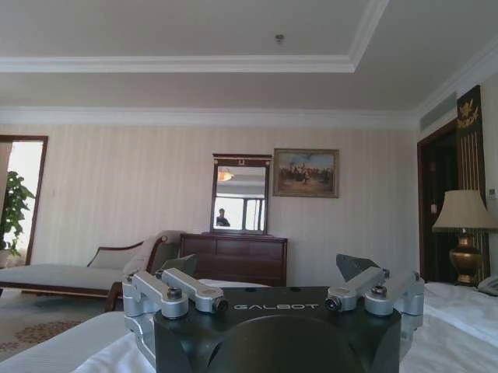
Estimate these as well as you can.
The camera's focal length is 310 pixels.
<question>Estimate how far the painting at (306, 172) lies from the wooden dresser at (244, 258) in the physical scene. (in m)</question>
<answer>1.343 meters</answer>
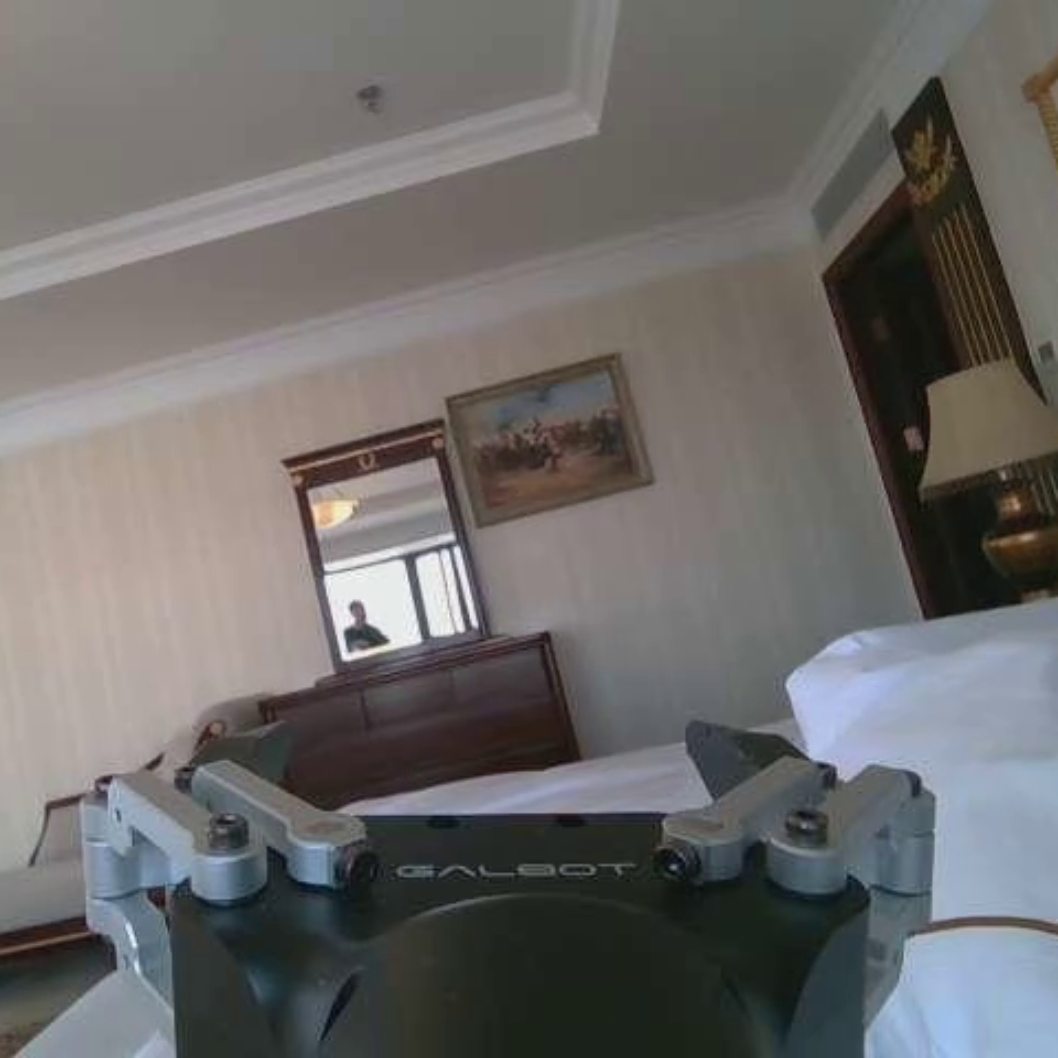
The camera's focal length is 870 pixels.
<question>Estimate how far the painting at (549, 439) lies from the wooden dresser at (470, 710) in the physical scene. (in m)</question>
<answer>1.294 meters</answer>
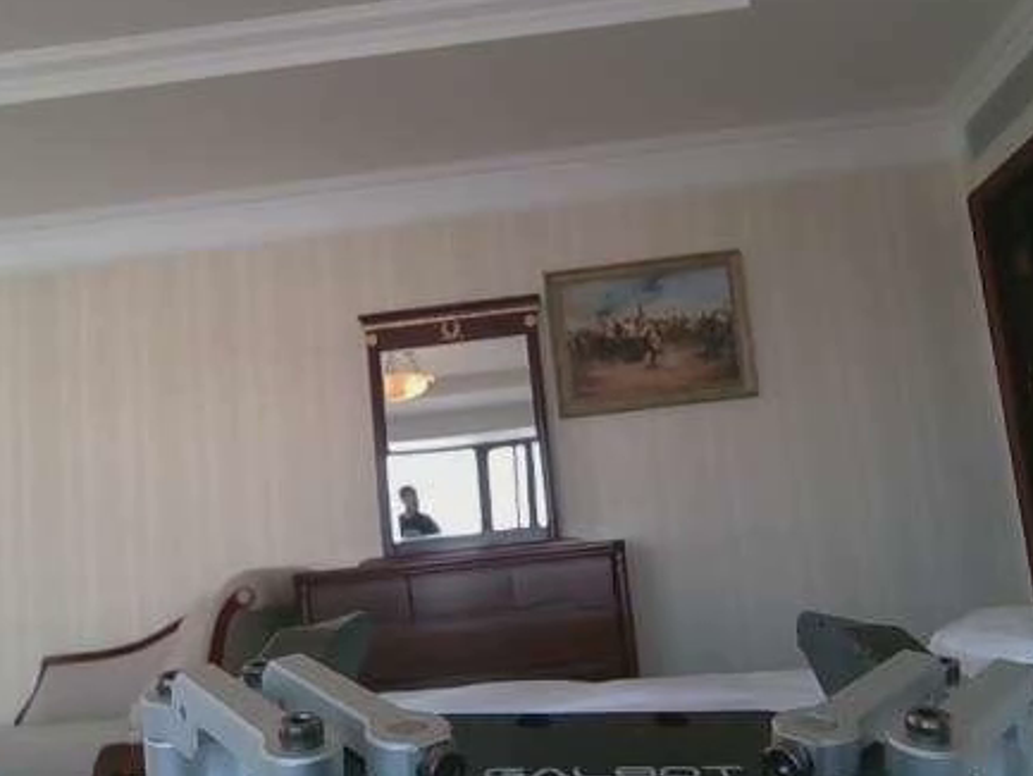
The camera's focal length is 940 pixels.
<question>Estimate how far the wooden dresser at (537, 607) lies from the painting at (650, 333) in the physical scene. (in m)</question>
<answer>1.254 meters</answer>
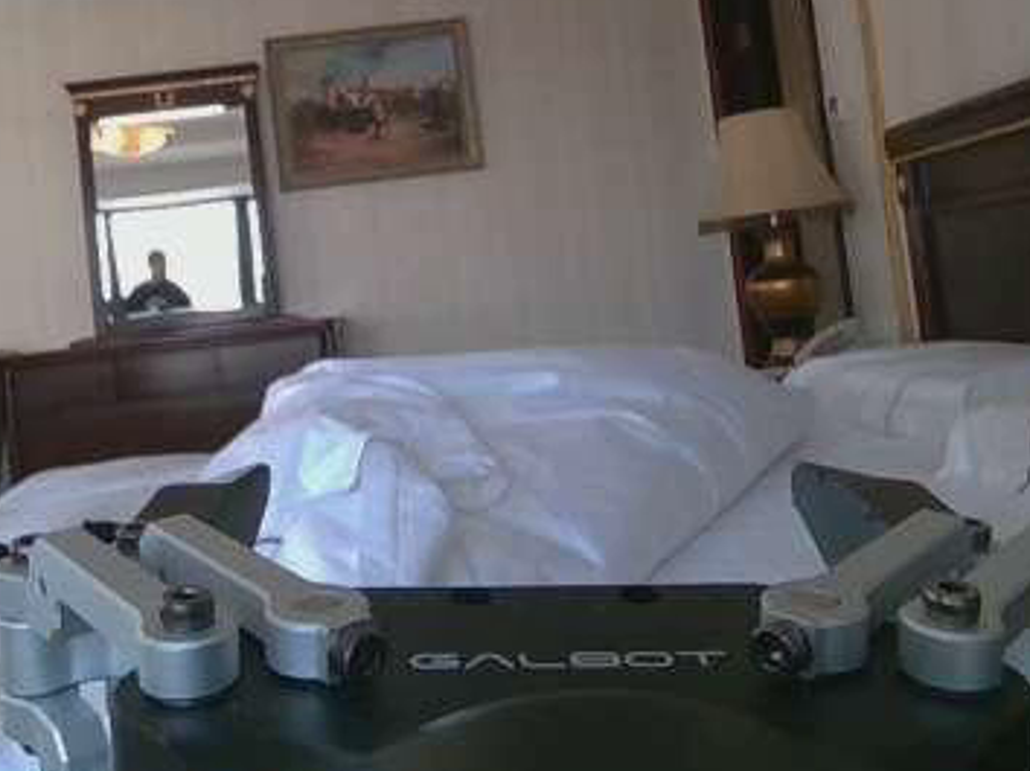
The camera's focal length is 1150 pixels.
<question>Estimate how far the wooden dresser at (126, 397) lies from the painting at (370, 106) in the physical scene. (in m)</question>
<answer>1.461 meters</answer>
